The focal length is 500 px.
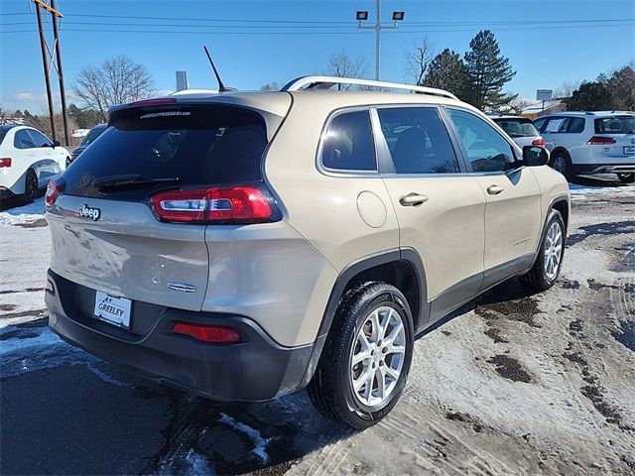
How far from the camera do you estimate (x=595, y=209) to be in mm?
9359

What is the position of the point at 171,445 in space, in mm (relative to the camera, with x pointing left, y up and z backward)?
(747, -1062, -2551)

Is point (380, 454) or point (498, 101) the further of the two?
point (498, 101)

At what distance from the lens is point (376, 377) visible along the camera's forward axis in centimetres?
277

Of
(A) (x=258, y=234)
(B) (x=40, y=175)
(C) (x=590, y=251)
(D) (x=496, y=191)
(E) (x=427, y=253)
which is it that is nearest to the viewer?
(A) (x=258, y=234)

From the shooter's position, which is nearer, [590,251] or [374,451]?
[374,451]

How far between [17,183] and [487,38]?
168 ft

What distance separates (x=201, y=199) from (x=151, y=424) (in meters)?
1.41

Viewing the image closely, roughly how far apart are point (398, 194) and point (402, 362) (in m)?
0.97

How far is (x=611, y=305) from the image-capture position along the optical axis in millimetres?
4504

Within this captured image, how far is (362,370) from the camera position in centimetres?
268

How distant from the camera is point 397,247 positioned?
2.70 m

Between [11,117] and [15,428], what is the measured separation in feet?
159

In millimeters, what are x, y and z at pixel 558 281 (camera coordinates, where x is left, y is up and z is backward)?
(-2518, -452, -5227)

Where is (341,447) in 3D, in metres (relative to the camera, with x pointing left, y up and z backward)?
(-0.12, -1.07, -2.55)

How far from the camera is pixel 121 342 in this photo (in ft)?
7.70

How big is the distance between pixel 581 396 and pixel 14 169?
9.74 m

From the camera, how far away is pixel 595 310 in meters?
4.39

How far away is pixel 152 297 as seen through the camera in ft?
7.34

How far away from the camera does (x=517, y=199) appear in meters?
3.97

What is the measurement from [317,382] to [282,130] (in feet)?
4.09

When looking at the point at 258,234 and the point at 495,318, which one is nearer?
the point at 258,234

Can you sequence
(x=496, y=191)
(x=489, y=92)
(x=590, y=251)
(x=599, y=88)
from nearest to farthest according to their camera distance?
(x=496, y=191) < (x=590, y=251) < (x=599, y=88) < (x=489, y=92)
